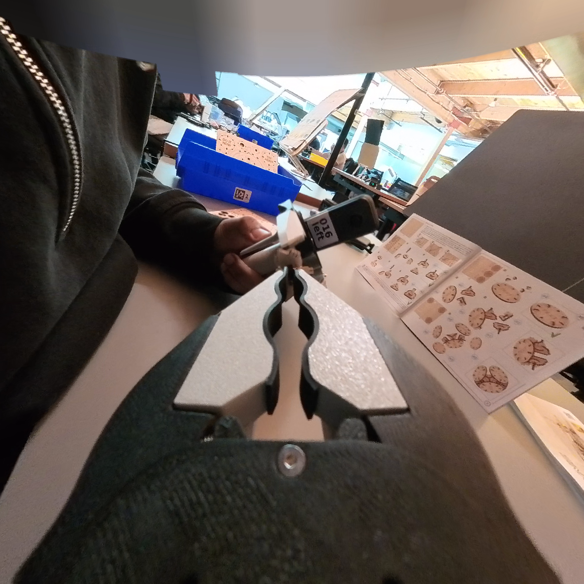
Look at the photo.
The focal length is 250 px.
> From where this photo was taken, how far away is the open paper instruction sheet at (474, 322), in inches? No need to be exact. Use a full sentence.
The depth of the open paper instruction sheet at (474, 322) is 14 inches.
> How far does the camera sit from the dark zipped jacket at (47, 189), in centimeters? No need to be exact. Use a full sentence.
Seen from the camera, the dark zipped jacket at (47, 189) lies at a depth of 12 centimeters.
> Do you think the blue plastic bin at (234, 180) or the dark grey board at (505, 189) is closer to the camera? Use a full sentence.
Between the blue plastic bin at (234, 180) and the dark grey board at (505, 189), the one closer to the camera is the dark grey board.
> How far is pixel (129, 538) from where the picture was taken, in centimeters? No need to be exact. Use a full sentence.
The estimated depth of pixel (129, 538) from the camera is 4 centimeters.
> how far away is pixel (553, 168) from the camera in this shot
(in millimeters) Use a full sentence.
Pixel (553, 168) appears at a camera distance of 400 millimeters.
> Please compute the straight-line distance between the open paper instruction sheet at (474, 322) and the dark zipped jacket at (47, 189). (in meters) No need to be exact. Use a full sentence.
The direct distance between the open paper instruction sheet at (474, 322) and the dark zipped jacket at (47, 189) works out to 0.47 meters.
